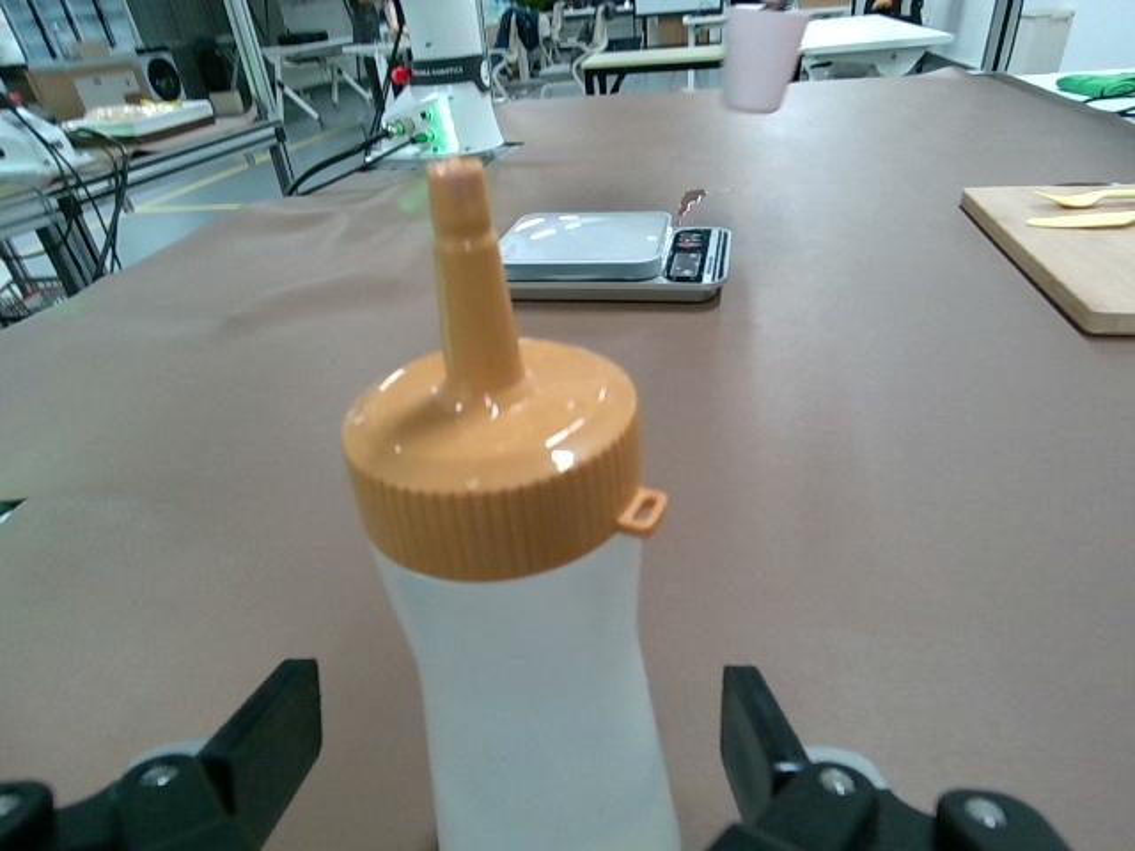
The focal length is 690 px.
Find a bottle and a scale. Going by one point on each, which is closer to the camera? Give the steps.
Bottle: at (506, 506), depth ≈ 10.2 cm
Scale: at (557, 256), depth ≈ 55.9 cm
Depths: 10.2 < 55.9
Closer: bottle
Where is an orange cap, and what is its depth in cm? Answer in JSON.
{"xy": [493, 465], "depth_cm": 10.3}
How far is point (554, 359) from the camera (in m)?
0.13
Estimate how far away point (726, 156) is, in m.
1.00
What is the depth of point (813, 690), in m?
0.25
